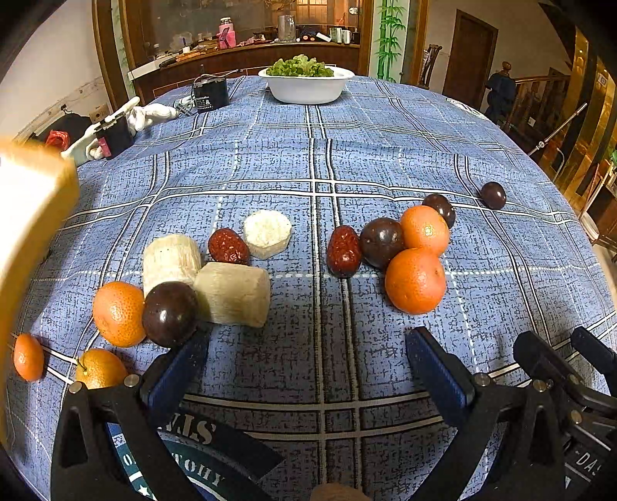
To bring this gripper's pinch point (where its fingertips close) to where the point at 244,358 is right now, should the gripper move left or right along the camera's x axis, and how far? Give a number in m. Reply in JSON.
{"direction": "left", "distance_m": 0.030}

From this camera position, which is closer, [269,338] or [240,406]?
[240,406]

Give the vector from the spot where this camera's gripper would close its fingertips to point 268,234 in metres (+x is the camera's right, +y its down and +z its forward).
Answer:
(-0.022, -0.049, 0.002)

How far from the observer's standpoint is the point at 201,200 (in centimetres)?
16.9

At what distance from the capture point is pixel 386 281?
0.11 metres

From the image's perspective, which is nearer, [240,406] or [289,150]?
[240,406]

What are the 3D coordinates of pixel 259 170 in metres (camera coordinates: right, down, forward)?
(-0.041, -0.076, 0.191)

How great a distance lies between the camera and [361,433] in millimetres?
83

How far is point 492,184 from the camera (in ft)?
0.53

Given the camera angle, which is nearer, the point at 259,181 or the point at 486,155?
the point at 259,181

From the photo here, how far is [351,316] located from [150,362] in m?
0.11

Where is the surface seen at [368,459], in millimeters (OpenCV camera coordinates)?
(27, 88, 75)

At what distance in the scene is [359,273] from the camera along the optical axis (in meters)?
0.13

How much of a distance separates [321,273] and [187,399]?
0.10 meters

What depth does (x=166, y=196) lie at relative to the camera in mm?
176

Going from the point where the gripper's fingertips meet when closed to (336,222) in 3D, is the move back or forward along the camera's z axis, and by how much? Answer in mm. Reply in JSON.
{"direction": "forward", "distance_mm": 26}

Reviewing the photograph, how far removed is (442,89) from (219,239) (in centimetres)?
485.7

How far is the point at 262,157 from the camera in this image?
0.20m

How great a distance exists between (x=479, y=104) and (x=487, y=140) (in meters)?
4.88

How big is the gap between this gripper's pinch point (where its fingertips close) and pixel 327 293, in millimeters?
21

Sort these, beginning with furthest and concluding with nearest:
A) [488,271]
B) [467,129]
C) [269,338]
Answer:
[467,129] → [488,271] → [269,338]

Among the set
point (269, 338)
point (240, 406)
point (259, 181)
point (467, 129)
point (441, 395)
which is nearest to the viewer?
point (441, 395)

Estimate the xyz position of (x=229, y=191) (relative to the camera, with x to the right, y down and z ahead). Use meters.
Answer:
(-0.061, -0.053, 0.175)

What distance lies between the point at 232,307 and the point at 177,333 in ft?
0.09

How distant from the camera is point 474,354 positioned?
100mm

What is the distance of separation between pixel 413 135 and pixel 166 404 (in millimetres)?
341

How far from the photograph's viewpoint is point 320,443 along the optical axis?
0.266ft
